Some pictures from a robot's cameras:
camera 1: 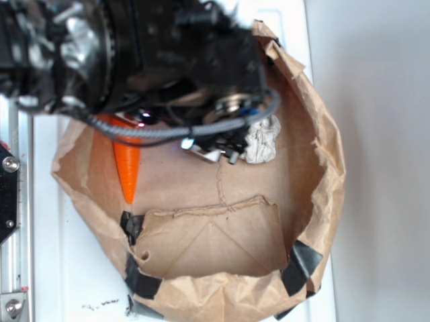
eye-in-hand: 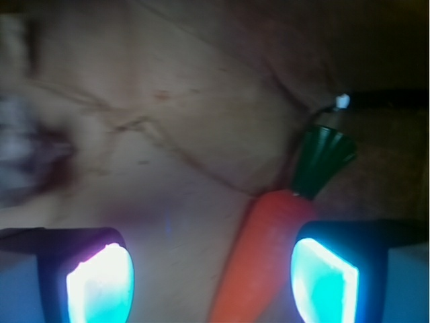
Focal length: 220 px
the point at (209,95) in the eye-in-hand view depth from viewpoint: 0.123 m
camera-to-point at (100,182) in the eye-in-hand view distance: 0.112 m
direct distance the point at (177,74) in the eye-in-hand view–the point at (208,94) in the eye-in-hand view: 0.020 m
